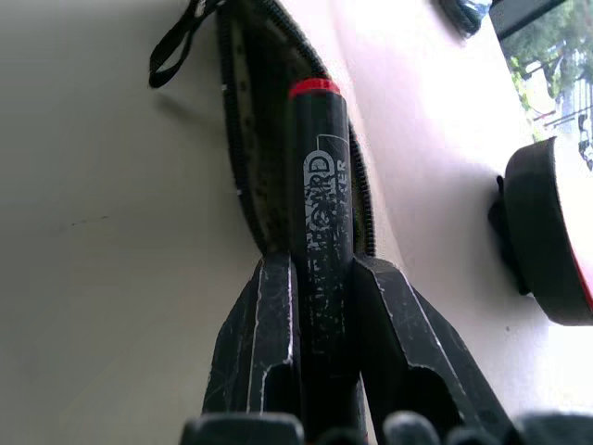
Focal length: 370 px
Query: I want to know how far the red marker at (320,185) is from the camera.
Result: 93 mm
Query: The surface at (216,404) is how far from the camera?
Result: 54 mm
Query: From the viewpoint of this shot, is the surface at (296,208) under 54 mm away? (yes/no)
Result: no
